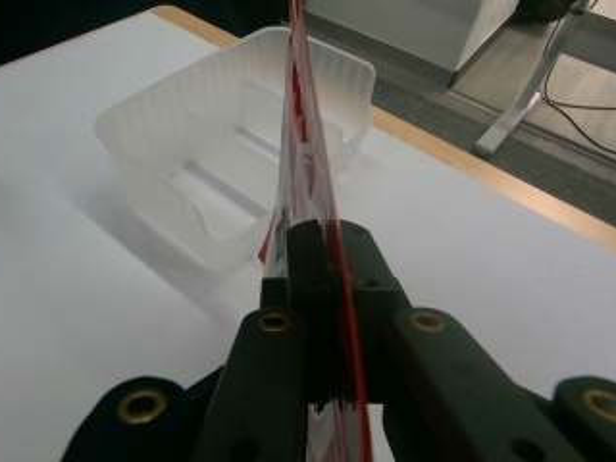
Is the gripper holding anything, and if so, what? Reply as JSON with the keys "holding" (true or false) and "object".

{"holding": true, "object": "thin red and white plastic packet"}

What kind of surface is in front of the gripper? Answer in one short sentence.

It is a white tabletop with a wood-coloured edge.

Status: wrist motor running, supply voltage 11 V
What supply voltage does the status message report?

11 V

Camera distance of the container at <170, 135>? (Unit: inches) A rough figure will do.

15 inches.

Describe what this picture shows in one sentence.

A black gripper holds a thin red and white plastic packet upright over a white table, with an empty translucent plastic tray behind it.

